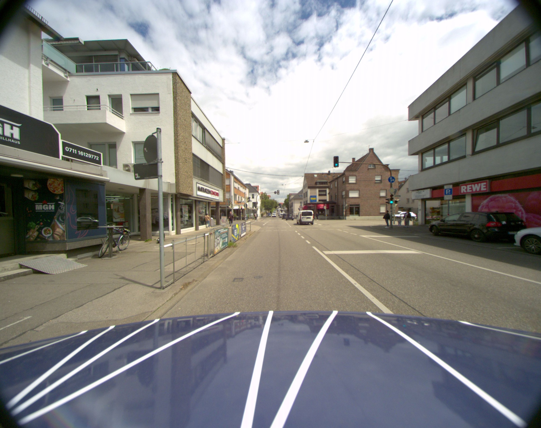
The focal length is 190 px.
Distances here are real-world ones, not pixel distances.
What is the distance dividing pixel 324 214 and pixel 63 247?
44.9 meters

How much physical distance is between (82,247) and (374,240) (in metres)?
12.8

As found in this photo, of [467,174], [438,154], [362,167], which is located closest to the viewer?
[467,174]

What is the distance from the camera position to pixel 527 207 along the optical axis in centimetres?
1025

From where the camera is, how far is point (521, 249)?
6.97m

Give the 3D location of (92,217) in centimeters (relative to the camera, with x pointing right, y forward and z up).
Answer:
(-638, 676, -6)

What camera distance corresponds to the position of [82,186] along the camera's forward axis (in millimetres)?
6426

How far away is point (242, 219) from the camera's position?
138 ft

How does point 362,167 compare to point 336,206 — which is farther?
point 336,206

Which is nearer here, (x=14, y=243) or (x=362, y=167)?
(x=14, y=243)

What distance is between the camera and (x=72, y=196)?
614cm

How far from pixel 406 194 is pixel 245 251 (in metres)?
54.1

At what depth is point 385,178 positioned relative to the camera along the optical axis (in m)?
38.5

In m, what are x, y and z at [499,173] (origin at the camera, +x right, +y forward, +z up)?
(13.25, 11.02, 2.44)

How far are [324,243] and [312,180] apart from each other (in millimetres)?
56539

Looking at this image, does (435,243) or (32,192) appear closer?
(32,192)

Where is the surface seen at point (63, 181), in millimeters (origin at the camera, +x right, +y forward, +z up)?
(-6369, 5808, 1042)

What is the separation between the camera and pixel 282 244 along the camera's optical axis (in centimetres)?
1031

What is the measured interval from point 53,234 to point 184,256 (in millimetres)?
3800

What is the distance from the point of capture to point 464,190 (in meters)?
13.6

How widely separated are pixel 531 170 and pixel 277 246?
13.9 meters

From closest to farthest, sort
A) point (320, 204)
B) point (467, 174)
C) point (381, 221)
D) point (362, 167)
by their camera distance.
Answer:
1. point (467, 174)
2. point (381, 221)
3. point (362, 167)
4. point (320, 204)

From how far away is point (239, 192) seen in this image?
46.0 metres
